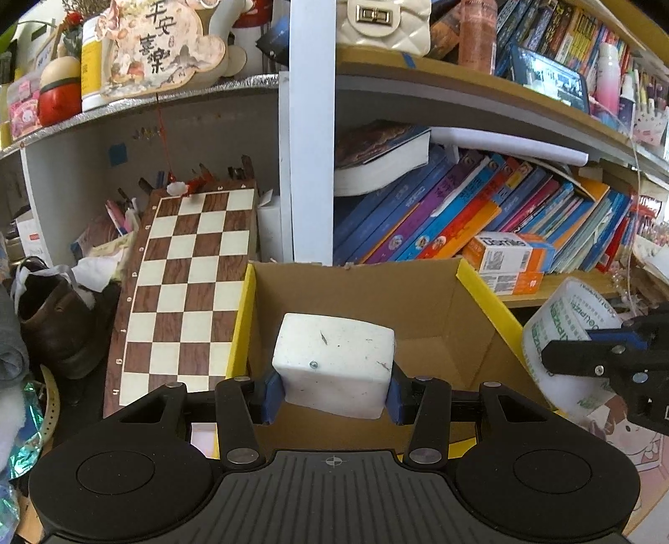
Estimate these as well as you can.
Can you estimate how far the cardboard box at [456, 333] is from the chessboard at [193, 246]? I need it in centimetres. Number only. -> 31.7
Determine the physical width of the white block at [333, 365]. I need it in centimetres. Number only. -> 4.9
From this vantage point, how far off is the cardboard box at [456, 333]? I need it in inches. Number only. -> 13.9
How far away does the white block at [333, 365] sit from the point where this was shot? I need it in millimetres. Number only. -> 124
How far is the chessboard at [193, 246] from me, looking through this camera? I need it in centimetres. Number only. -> 31.1
